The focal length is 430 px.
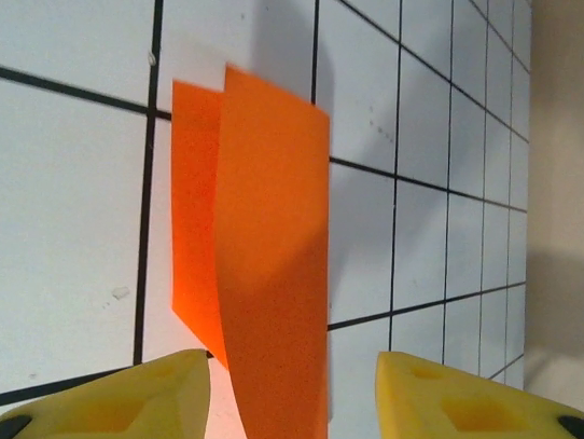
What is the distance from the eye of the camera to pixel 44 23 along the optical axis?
136mm

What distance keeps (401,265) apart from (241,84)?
0.632 feet

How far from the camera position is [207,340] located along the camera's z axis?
0.186 metres

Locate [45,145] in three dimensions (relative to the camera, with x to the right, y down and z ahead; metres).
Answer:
(-0.081, -0.024, 0.137)

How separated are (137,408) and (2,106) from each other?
0.108 metres

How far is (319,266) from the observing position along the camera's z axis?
236 millimetres

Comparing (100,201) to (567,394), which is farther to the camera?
(567,394)

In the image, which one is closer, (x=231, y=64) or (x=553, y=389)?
(x=231, y=64)

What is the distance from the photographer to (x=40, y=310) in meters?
0.136

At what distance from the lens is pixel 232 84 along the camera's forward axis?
0.190 meters

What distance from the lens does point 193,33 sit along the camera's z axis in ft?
0.589

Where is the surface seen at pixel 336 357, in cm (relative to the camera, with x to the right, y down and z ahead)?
(2.7, 8.4, 26.1)

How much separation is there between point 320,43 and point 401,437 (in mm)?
220

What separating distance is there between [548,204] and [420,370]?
67.0 cm

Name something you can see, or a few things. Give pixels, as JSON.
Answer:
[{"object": "sheet", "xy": [265, 268]}]

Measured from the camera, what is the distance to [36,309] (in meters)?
0.135

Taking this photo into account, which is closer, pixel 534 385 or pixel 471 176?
pixel 471 176

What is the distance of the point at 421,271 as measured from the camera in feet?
1.145
